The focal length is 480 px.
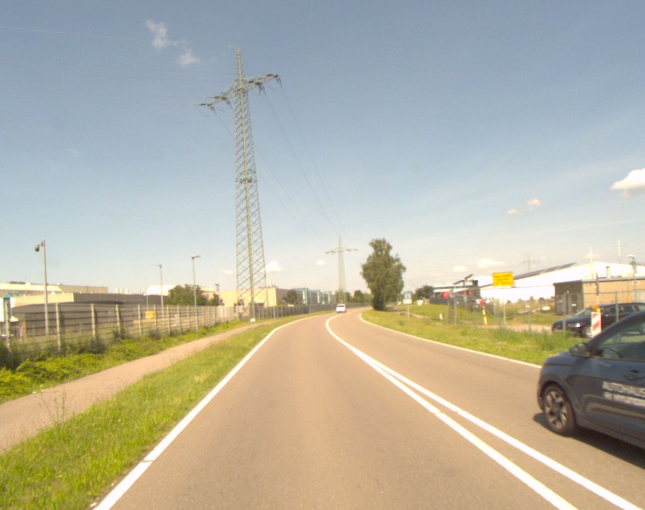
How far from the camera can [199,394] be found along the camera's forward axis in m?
8.69

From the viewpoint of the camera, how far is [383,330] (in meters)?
28.9

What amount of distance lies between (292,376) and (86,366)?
6.41m

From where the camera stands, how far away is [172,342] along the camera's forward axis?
76.1 ft

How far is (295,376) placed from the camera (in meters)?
10.9

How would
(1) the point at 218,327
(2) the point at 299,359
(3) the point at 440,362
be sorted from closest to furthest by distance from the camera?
(3) the point at 440,362 → (2) the point at 299,359 → (1) the point at 218,327

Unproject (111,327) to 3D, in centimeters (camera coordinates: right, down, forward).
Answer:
(-809, 278, 1745)

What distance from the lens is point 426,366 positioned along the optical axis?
1216cm

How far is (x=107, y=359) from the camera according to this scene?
15139 millimetres

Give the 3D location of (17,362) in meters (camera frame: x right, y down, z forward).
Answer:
(-7.45, 2.62, 10.87)

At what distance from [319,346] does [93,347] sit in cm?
833

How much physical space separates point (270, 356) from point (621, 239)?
129ft

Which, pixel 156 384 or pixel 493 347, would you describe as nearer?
pixel 156 384

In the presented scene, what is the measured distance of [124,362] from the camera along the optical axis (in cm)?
1551

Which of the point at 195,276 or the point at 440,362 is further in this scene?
the point at 195,276

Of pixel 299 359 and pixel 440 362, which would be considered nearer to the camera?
pixel 440 362

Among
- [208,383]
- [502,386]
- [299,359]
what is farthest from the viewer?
[299,359]

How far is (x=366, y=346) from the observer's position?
1838cm

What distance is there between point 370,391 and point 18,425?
603cm

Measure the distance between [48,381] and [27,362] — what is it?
982 mm

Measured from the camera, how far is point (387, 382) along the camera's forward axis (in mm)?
9884

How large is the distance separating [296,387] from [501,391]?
386 cm

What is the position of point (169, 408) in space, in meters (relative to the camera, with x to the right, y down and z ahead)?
(-2.60, 2.56, 7.60)
